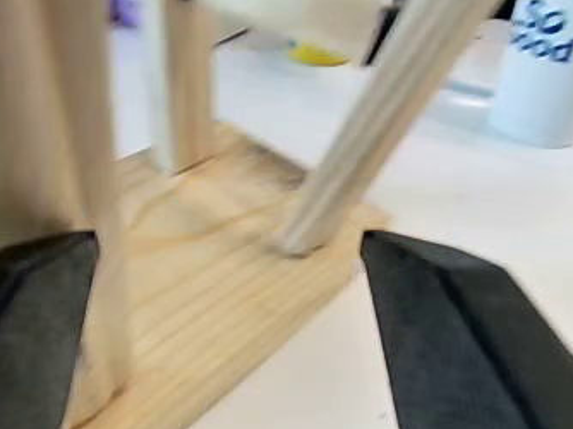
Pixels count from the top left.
Q1. In terms of distance from the camera, does the seat board @ x=189, y=290 exceed point x=141, y=386?
[A] No
[B] Yes
A1. [B] Yes

Q2. Q: distance between point x=141, y=386 and the seat board @ x=189, y=290?
[A] 20.6 cm
[B] 5.3 cm
[C] 10.5 cm
A2. [B] 5.3 cm

Q3. Who's farther from the camera here, point x=386, y=96 or point x=398, y=362?
[A] point x=398, y=362
[B] point x=386, y=96
A3. [B] point x=386, y=96

Q4. Can you tell if point x=146, y=376 is more than 36 cm away from the camera?
[A] Yes
[B] No
A4. [B] No

